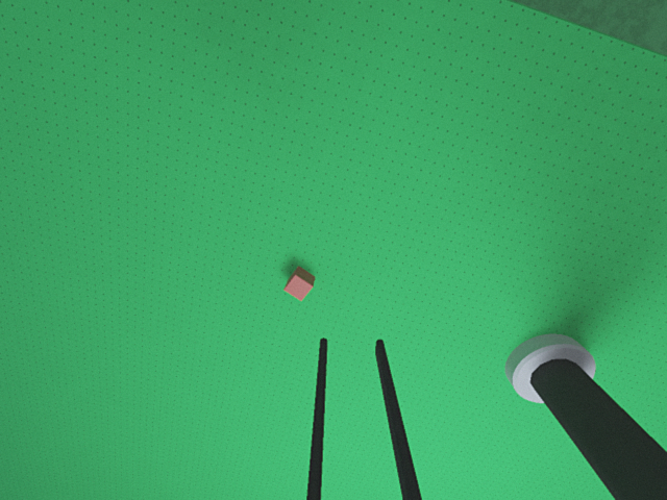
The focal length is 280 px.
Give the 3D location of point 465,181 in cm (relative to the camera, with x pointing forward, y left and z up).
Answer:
(26.1, -12.5, 6.5)

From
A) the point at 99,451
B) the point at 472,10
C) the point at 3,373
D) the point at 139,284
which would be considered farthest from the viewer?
the point at 99,451

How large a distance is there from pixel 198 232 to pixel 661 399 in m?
0.597

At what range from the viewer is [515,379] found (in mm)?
322

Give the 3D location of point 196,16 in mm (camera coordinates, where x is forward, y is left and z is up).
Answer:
(223, 111, 190)

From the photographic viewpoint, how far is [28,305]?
1.113 feet

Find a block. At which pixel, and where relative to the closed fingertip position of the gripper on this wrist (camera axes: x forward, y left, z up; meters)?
(299, 283), offset (0.140, 0.044, 0.015)

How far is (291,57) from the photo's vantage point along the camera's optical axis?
0.758 ft

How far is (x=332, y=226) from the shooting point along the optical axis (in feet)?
0.931

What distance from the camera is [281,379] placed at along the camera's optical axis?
0.365 m

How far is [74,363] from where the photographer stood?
37.1 centimetres

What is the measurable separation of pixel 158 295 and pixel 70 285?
10.6cm

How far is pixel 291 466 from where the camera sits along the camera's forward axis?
43.1 cm

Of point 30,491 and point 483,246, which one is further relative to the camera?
point 30,491

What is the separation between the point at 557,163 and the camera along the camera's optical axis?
0.825ft

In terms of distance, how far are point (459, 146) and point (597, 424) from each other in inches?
10.79

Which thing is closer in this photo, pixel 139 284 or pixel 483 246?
pixel 483 246

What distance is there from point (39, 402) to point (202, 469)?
0.852ft
